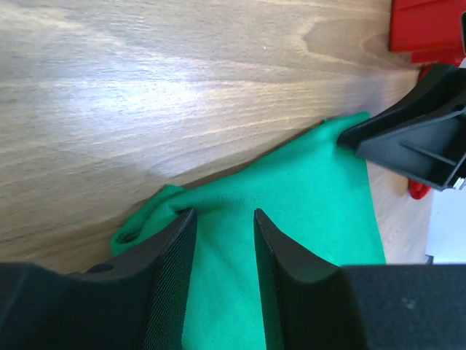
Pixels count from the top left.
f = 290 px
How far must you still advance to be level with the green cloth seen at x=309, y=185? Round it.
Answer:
~5 cm
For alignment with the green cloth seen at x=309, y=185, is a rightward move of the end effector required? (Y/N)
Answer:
Y
